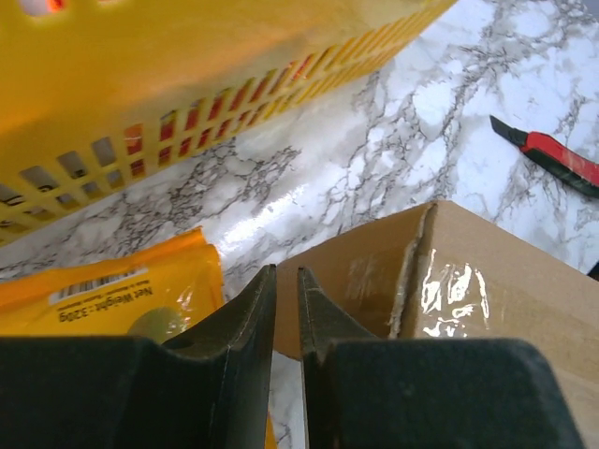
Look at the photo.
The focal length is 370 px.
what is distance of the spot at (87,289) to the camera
0.183 m
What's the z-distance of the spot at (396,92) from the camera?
0.373 m
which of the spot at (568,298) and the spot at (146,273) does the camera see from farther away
The spot at (146,273)
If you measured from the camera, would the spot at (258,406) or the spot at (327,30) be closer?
The spot at (258,406)
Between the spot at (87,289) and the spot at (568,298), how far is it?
0.207 m
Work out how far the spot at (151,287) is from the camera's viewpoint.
0.187 m
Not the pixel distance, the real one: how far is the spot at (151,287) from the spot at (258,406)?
0.113 m
